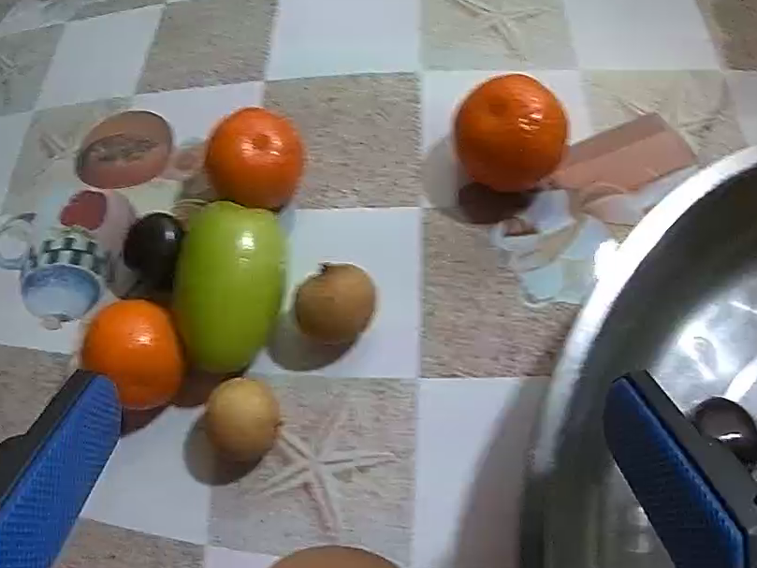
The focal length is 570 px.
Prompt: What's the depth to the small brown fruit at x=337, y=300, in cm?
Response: about 17.2cm

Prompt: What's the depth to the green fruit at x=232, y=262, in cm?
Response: about 17.2cm

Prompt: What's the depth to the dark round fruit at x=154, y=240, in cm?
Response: about 19.6cm

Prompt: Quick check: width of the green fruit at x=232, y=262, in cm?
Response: about 3.4cm

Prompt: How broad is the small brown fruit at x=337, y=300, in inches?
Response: about 1.0in

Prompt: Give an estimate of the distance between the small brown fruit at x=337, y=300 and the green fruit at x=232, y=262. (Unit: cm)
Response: about 3.4cm

